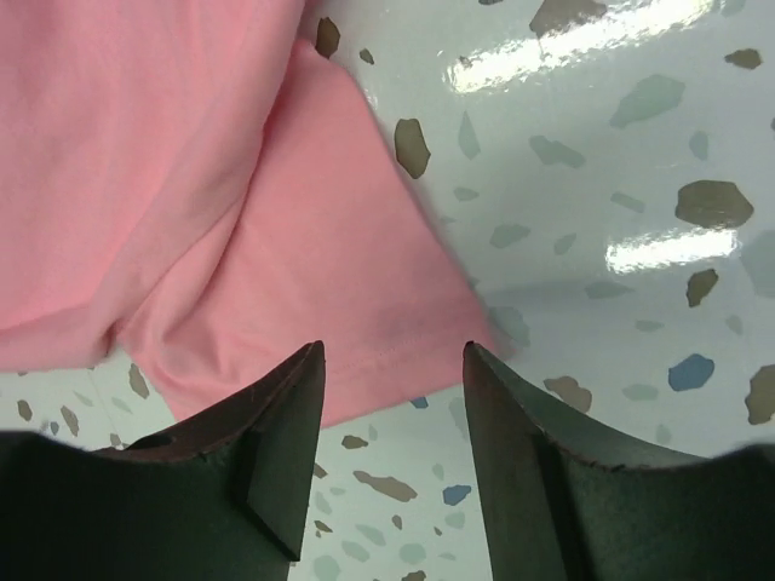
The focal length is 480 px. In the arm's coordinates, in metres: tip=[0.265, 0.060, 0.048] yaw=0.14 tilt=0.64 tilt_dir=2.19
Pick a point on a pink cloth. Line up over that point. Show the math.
Pink cloth: pixel (208, 214)
Going straight down, the gripper lands at: (428, 312)
Offset right in the picture ≈ -0.097 m
Offset up in the picture ≈ 0.034 m
Picture right, in the arm's axes = (cos(yaw), sin(yaw)) = (cos(0.14), sin(0.14)) = (0.990, 0.140)
Picture up, in the arm's axes = (-sin(yaw), cos(yaw)) = (-0.140, 0.990)
Move = offset right × picture right + offset up × picture up = -0.097 × (0.990, 0.140) + 0.034 × (-0.140, 0.990) = (-0.101, 0.020) m
New position = tip + move = (0.265, 0.060) + (-0.101, 0.020) = (0.164, 0.080) m
Length of the move = √((-0.101)² + 0.020²) = 0.103 m
Lined up before the move (within 0.02 m)? 0.103 ≥ 0.02, so no
